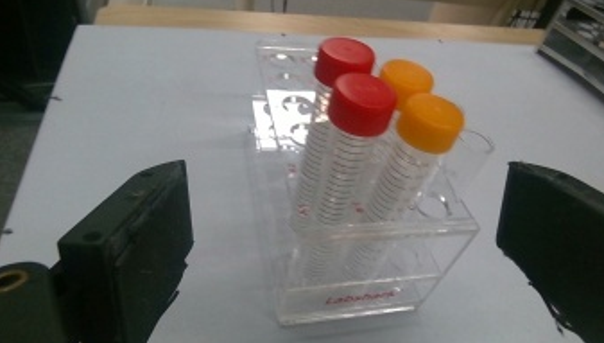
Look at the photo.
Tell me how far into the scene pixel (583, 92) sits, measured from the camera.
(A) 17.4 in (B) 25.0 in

A

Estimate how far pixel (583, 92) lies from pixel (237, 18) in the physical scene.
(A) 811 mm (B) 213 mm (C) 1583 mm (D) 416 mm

D

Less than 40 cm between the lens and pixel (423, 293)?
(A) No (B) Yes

B

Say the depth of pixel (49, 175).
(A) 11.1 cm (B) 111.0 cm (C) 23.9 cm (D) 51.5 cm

C

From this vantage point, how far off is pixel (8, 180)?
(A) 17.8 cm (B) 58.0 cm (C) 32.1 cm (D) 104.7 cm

D

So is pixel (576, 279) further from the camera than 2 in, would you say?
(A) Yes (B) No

A

